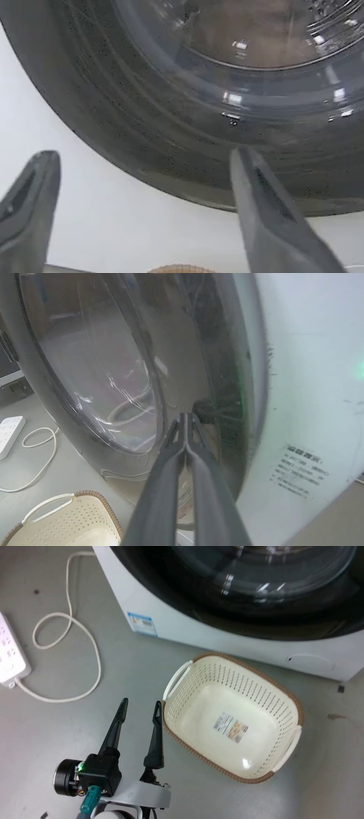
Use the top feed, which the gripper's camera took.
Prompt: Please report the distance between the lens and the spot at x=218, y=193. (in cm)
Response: around 43.8 cm

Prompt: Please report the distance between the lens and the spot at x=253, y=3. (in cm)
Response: around 41.3 cm

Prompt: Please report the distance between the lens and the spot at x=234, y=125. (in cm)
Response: around 42.5 cm

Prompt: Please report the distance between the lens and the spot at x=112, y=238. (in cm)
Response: around 56.2 cm

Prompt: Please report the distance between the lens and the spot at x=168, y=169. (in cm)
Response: around 43.3 cm

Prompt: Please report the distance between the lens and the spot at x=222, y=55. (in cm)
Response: around 43.8 cm

